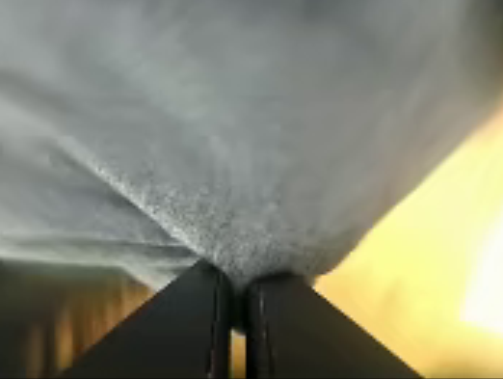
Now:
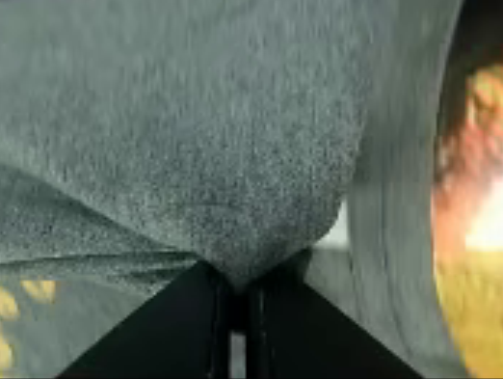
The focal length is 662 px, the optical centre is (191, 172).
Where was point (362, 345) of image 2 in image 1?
on the gripper
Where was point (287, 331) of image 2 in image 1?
on the gripper
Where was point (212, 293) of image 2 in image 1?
on the gripper
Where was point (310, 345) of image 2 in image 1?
on the gripper
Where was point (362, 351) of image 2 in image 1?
on the gripper
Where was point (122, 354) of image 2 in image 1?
on the gripper
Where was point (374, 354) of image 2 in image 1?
on the gripper
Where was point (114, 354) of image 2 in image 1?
on the gripper
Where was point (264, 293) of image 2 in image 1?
on the gripper
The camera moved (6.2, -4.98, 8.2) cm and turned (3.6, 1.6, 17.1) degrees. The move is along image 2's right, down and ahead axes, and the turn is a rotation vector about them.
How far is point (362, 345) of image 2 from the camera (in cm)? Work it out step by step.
Match in image 1: it moves with the camera, so can't triangulate
Estimated depth ≈ 11.2 cm
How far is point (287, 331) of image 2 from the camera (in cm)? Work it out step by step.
Match in image 1: it moves with the camera, so can't triangulate
Estimated depth ≈ 11.8 cm
